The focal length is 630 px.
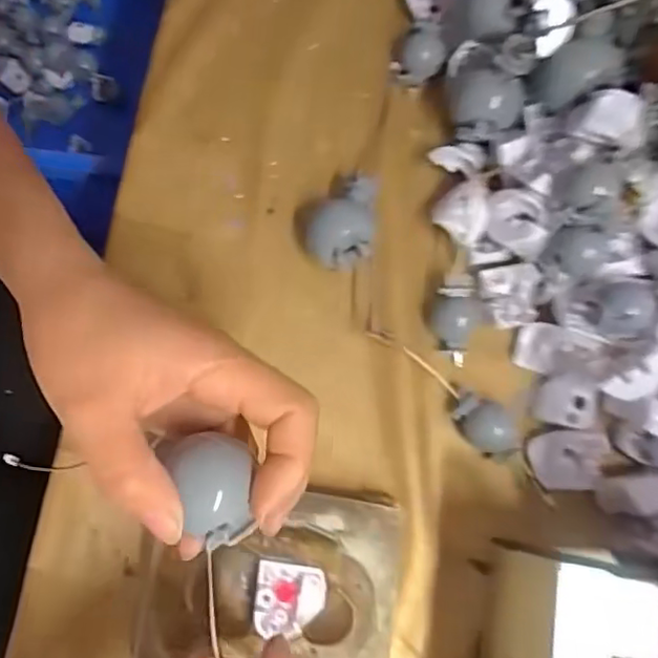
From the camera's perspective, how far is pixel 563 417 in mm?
347

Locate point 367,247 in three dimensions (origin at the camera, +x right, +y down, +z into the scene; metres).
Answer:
(0.017, -0.042, 0.339)

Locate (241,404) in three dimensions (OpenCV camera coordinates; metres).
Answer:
(-0.030, 0.025, 0.206)

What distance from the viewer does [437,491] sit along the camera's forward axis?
34.1 cm

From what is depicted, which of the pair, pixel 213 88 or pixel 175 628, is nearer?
pixel 175 628

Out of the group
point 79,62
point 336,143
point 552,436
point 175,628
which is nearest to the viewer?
point 175,628

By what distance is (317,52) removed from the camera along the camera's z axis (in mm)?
389

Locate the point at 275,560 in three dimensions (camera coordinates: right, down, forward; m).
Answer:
(-0.027, 0.107, 0.290)

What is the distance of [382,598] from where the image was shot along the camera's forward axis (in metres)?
0.30

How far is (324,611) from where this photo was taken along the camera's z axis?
0.29m

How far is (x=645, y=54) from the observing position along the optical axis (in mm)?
350

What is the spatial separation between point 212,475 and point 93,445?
42 mm

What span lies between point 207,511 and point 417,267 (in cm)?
20.8

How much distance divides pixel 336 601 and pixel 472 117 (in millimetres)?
256

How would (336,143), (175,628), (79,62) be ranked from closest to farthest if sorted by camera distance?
(175,628), (336,143), (79,62)

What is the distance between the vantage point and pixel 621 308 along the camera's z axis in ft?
1.06

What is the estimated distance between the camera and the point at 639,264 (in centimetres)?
35.1

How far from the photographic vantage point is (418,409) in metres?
0.34

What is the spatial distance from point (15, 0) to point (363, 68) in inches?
25.07

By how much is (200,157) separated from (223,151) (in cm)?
1.4

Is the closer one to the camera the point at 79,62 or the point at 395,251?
the point at 395,251

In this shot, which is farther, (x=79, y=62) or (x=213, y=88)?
(x=79, y=62)

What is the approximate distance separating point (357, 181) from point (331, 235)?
32mm
